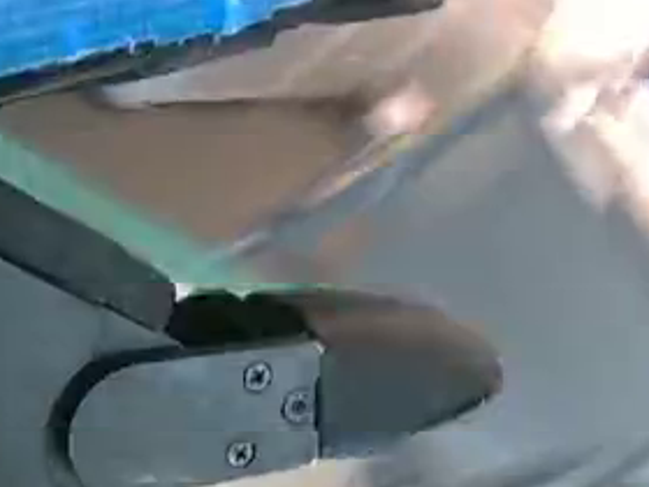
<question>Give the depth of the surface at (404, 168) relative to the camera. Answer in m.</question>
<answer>1.089m</answer>
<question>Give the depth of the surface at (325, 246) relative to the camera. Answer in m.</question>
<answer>1.159m</answer>
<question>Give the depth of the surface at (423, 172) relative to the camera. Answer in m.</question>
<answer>1.082m</answer>
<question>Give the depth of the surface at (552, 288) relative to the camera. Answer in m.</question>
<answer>1.039m</answer>
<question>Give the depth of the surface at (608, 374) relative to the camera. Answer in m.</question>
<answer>1.027m</answer>
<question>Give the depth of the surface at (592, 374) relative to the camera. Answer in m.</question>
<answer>1.034m</answer>
